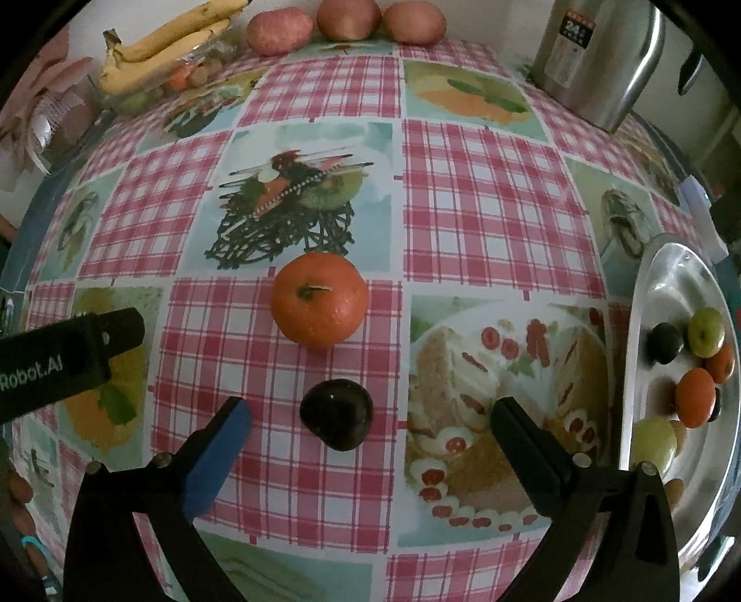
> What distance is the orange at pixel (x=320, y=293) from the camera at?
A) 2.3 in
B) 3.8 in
B)
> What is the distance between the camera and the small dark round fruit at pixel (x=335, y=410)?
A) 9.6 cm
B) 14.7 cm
A)
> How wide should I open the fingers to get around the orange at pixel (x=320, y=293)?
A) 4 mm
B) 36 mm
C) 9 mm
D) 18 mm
B)
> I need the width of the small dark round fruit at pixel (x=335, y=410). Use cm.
2.6 cm.
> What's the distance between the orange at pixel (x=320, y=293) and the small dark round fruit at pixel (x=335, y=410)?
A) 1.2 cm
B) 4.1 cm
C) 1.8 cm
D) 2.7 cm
B)
